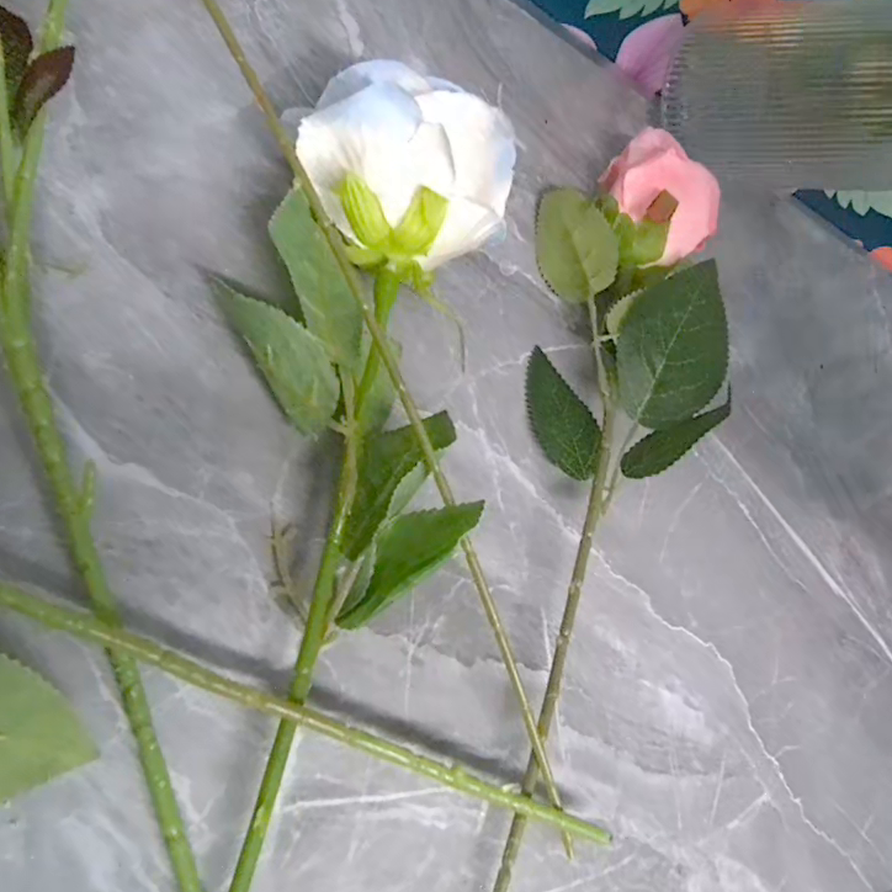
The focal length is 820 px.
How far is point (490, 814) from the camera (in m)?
0.263
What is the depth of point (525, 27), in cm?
40.0
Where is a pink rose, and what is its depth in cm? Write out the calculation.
Position in the image: (649, 171)
Opposite edges: (629, 145), (703, 244)
Apparent size = √((703 − 629)² + (244 − 145)²) = 124 px
Physical size ≈ 5.3 cm
Distance = focal length × physical size ÷ apparent size = 820 × 5.3 ÷ 124 = 35.0 cm
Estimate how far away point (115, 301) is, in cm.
24.1
